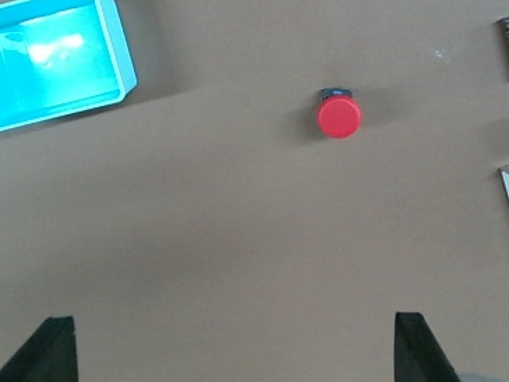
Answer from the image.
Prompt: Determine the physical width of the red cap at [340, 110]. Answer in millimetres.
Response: Around 38 mm across.

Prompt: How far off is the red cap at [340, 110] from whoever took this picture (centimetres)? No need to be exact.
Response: Close to 48 cm.

